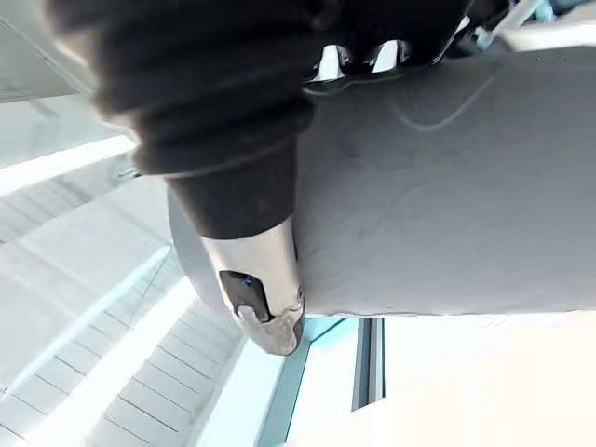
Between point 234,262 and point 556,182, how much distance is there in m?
0.080

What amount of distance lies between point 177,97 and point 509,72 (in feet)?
0.256

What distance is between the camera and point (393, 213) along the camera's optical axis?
0.075m

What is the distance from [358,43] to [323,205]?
1.49 inches

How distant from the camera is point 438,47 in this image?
70 millimetres

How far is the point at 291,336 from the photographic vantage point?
8.0 centimetres

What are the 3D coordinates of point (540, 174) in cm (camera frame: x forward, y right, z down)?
(6.8, 6.1, -1.5)

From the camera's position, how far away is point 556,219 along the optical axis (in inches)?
2.78

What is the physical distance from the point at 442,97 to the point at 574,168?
1.42 inches

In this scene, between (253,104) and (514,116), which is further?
(514,116)

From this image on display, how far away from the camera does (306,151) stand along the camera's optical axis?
7.3 cm

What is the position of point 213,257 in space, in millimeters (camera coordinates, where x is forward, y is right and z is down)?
(63, -17, 5)

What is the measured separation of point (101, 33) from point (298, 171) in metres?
0.047

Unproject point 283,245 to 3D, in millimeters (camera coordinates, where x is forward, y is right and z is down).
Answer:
(65, -2, 2)

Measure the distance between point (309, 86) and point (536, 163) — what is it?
2.34 inches

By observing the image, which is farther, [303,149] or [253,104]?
[303,149]

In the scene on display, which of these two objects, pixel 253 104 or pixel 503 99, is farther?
pixel 503 99

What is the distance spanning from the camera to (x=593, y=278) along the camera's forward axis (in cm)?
7.6

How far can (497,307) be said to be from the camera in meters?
0.084

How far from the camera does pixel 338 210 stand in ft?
0.251

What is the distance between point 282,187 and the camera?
0.056 m
